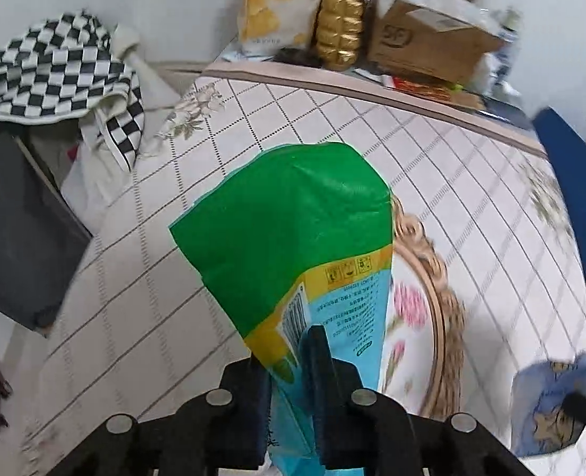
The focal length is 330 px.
**Would you say the spot at pixel [399, 13] or the spot at pixel [451, 332] is farther from the camera? Tell me briefly.**
the spot at pixel [399, 13]

**Is the spot at pixel [439, 345] less than 10 centimetres from the camera? Reply YES or NO.**
NO

**How far into the scene is the spot at pixel [254, 396], counting from the camera? Tell me briefly.**
It's roughly 7.7 centimetres from the lens.

**Need depth of the spot at pixel [103, 333] from the camera. Tell me briefly.**
Close to 28.0 centimetres.

**Between the spot at pixel [473, 144] and the spot at pixel [187, 58], which is nearer the lens? Tell me briefly.**
Pretty sure it's the spot at pixel [473, 144].

